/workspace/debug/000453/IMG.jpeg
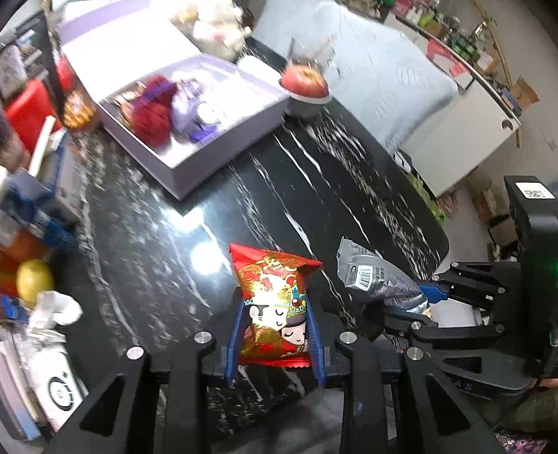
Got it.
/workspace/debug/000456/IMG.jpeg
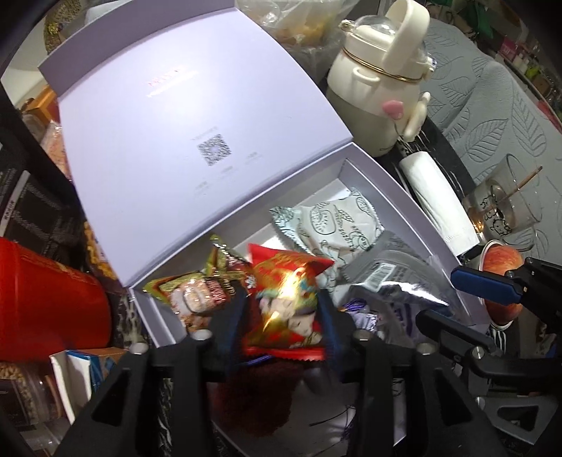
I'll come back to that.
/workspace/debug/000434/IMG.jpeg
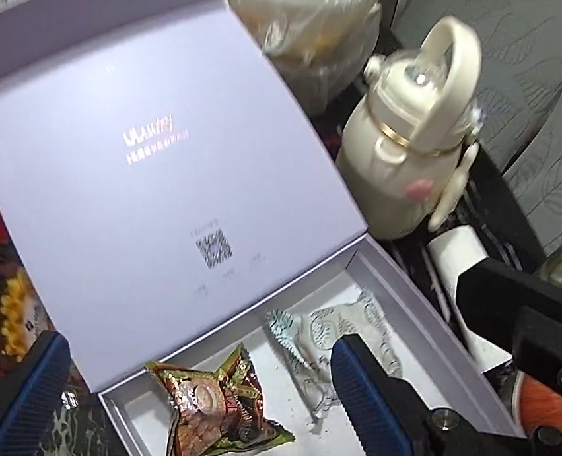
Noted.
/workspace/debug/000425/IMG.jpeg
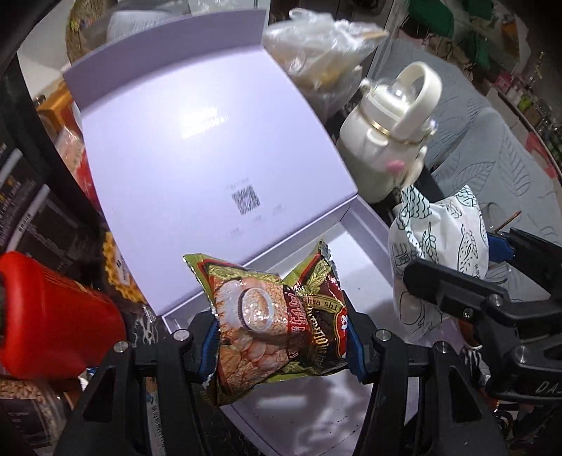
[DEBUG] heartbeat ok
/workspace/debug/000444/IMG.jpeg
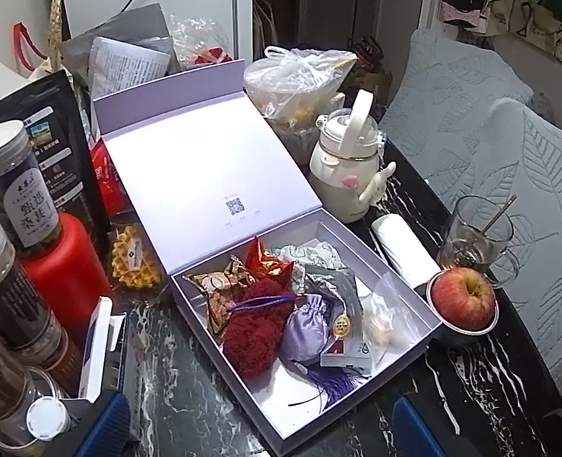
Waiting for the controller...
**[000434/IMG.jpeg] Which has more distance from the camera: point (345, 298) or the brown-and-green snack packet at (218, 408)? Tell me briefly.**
Probably point (345, 298).

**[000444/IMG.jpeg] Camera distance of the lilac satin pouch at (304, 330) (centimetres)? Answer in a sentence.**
The camera is 38.2 centimetres from the lilac satin pouch at (304, 330).

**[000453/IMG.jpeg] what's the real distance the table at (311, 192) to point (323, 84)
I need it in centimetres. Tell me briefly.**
Close to 19.1 centimetres.

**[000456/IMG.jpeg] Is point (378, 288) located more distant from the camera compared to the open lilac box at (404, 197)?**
No.

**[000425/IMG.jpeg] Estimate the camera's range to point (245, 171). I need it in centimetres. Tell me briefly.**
Approximately 17.4 centimetres.

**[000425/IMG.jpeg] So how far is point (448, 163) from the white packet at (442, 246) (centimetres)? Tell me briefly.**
~44.7 centimetres

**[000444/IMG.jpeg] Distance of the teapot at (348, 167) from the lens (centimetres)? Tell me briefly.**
Around 50.1 centimetres.

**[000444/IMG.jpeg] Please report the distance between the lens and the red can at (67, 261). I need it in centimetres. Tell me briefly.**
Estimated at 31.5 centimetres.

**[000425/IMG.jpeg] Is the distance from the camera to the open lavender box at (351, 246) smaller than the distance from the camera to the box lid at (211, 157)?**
No.

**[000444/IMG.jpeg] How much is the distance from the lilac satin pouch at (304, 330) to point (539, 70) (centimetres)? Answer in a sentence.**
It comes to 232.3 centimetres.

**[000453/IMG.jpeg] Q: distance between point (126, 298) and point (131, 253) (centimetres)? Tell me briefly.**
About 5.1 centimetres, straight-line.

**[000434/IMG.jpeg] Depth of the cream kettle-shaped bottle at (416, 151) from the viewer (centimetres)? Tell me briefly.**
Depth: 26.9 centimetres.

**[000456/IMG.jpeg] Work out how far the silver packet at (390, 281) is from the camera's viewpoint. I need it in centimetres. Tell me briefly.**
10.5 centimetres, roughly.

